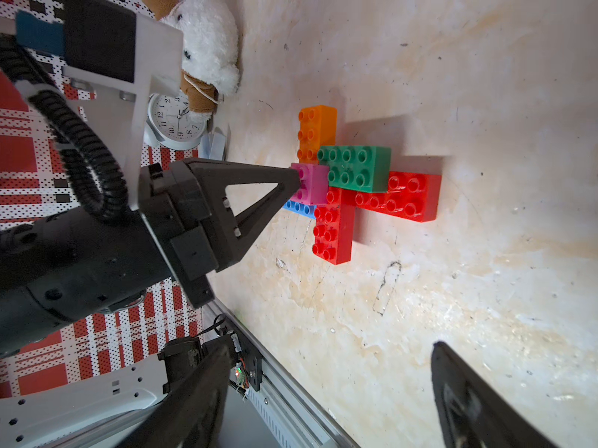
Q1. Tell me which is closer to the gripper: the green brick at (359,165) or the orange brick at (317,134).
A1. If you compare the green brick at (359,165) and the orange brick at (317,134), the one nearest the gripper jaws is the green brick.

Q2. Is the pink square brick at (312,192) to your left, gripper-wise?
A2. yes

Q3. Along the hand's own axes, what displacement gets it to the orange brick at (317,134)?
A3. In the end effector's own frame, reaching the orange brick at (317,134) takes a move of 0.4in left, 2.0in up and 6.7in forward.

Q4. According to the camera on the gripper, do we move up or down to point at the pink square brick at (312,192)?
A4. The gripper, to aim squarely at the pink square brick at (312,192), must move in the image up.

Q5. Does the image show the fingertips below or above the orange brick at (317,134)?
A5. The fingertips appear below the orange brick at (317,134) in the image.

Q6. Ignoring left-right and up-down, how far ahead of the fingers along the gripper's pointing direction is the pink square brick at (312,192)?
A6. Measured along the approach axis, the fingertips are short of the pink square brick at (312,192) by 5.3in.

